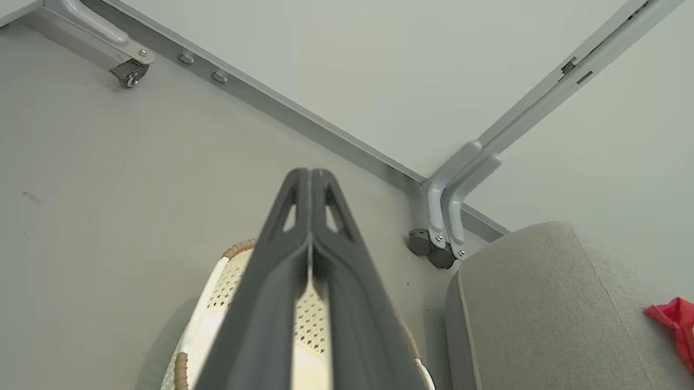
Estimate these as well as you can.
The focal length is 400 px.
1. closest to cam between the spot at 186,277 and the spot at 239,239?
spot at 186,277
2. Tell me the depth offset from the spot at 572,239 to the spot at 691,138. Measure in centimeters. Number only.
27.7
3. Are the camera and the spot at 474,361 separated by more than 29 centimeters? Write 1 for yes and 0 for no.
1
